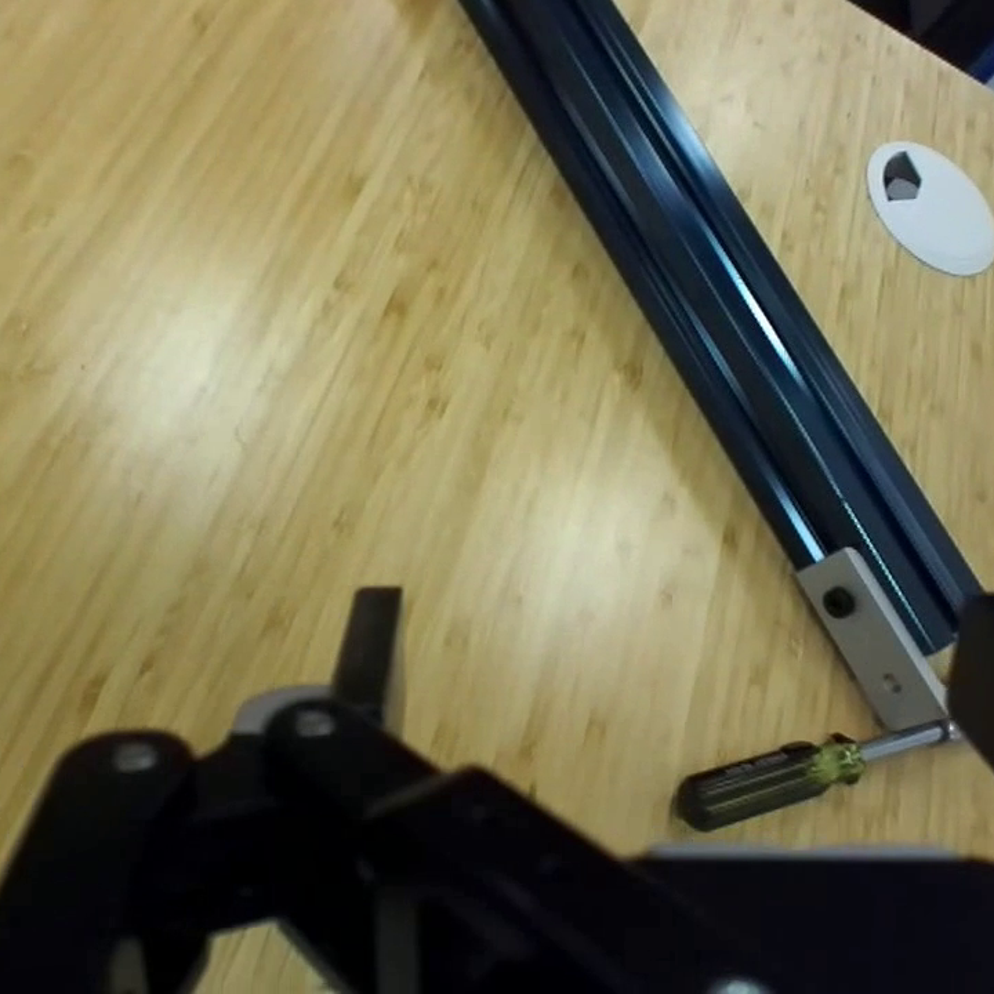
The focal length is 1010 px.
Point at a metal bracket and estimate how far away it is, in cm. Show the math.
Position in the image: (878, 653)
Opposite edges: (824, 560), (922, 723)
Span in pixels = sqrt((922 - 824)**2 + (723 - 560)**2) = 190 px
Real span ~ 7.7 cm
Distance from the camera = focal length * real span / span in pixels = 1010 * 7.7 / 190 = 40.9 cm
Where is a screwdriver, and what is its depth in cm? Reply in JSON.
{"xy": [780, 777], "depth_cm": 38.4}
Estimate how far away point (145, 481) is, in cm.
35.9
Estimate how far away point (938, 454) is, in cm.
52.1
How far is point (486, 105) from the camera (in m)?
0.493
